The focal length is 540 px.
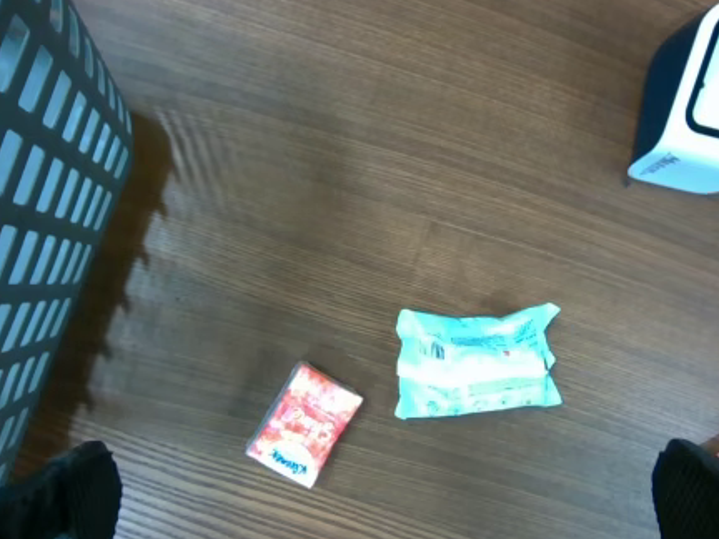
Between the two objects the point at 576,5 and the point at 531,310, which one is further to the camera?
the point at 576,5

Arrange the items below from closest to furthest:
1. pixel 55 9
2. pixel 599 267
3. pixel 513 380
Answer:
pixel 55 9, pixel 513 380, pixel 599 267

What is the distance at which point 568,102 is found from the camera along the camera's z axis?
1.448 ft

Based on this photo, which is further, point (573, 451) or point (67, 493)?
point (573, 451)

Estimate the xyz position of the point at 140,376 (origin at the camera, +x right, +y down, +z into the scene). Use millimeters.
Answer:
(-157, 77, 395)

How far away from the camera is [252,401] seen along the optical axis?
0.401 metres

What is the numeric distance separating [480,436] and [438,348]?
90 millimetres

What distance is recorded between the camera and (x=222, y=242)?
0.407 m

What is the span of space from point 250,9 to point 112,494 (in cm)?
40.6

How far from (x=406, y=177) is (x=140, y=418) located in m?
0.266

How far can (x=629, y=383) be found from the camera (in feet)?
1.411

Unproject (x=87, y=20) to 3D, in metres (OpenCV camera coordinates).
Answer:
(-0.198, -0.182, 0.407)

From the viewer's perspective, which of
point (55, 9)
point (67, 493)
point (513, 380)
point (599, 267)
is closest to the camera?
point (67, 493)

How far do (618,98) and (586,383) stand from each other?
240 millimetres

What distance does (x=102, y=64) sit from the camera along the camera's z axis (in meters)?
0.302

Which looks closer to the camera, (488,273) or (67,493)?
(67,493)

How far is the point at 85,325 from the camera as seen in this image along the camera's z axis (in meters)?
0.394

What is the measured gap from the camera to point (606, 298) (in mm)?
433

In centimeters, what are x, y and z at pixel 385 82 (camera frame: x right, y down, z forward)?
(2.1, -14.7, 42.7)

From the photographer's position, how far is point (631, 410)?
1.406 feet

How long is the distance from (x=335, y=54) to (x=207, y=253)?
0.183 m

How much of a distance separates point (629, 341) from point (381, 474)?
0.229m

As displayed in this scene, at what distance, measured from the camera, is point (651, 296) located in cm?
43.7
